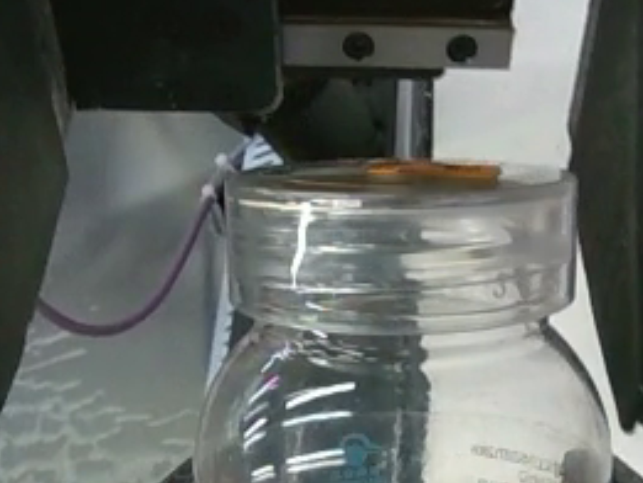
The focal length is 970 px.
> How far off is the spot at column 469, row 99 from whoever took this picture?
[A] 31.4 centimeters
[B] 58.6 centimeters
B
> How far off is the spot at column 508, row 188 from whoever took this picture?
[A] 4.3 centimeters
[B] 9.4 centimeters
B
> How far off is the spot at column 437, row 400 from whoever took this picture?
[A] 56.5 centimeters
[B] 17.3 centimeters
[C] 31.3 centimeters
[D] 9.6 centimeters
D
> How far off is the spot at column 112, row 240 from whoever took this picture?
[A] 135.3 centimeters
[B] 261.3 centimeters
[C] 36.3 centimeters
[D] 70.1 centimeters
D
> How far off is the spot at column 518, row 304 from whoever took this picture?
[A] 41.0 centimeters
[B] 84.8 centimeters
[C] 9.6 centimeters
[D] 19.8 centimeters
C
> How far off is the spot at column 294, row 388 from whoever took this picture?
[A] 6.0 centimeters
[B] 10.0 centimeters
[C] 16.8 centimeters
B
